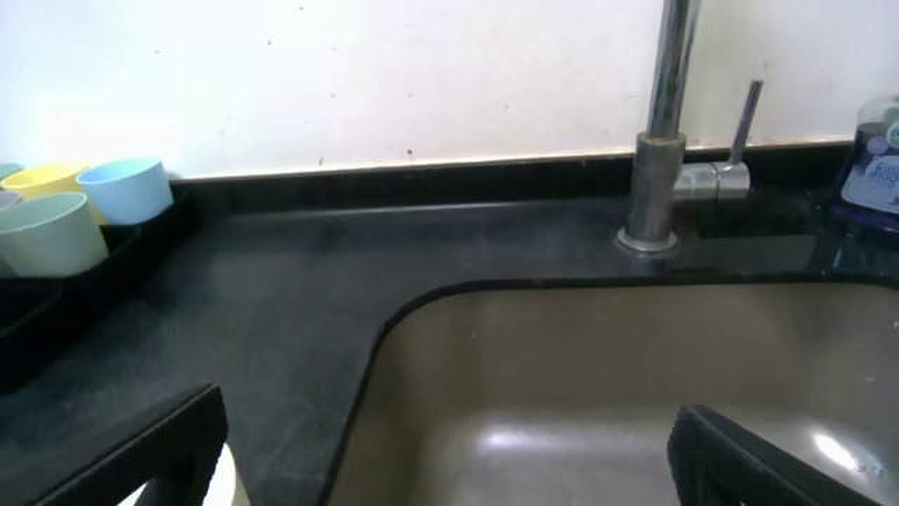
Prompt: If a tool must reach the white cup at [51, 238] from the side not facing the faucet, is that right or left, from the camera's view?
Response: left

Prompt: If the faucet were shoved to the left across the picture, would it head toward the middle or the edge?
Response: the middle

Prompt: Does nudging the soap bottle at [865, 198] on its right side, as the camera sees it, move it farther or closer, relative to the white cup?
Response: closer

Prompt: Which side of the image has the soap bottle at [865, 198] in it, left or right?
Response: right

